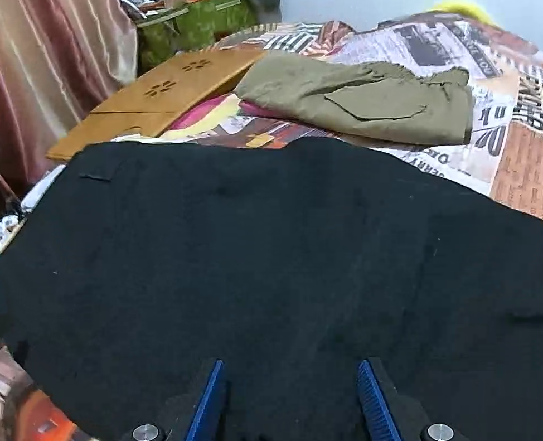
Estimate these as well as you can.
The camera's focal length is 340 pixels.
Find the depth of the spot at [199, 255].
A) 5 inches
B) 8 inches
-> B) 8 inches
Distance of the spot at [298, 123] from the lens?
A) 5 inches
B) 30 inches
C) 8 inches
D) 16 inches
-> D) 16 inches
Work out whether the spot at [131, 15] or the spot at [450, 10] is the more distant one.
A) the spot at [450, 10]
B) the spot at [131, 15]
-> B) the spot at [131, 15]
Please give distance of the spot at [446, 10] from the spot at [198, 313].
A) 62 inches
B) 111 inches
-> A) 62 inches
